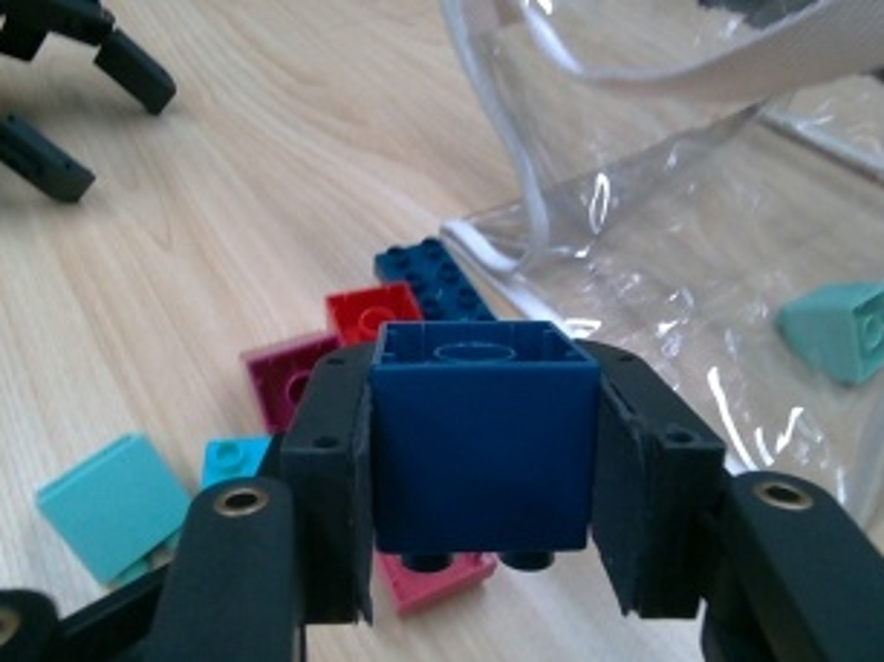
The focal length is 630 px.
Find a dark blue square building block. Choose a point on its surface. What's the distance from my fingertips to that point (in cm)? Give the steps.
Where the fingertips would meet: pixel (473, 383), depth ≈ 11.2 cm
Dark blue square building block: pixel (483, 435), depth ≈ 8.7 cm
Forward = object depth − fingertip depth = 8.7 − 11.2 = -2.5 cm
Right of the fingertips ≈ 0.0 cm
Down from the fingertips ≈ 0.6 cm
Straight-line distance = √(forward² + right² + down²) = √((-2.5)² + 0.0² + 0.6²) = 2.6 cm
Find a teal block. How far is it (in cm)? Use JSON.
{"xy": [842, 331], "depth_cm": 25.3}
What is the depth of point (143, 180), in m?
0.31
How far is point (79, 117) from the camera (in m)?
0.34
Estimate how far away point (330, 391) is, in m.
0.09
